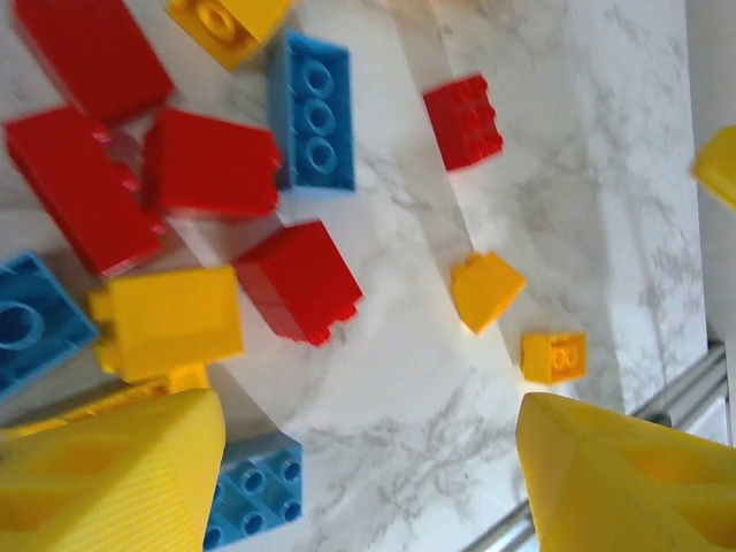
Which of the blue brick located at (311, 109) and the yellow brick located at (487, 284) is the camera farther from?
the yellow brick
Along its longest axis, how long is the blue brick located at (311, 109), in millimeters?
about 65 millimeters
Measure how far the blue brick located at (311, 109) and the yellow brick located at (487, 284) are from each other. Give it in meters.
about 0.137 meters
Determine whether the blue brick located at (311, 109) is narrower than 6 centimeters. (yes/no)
yes
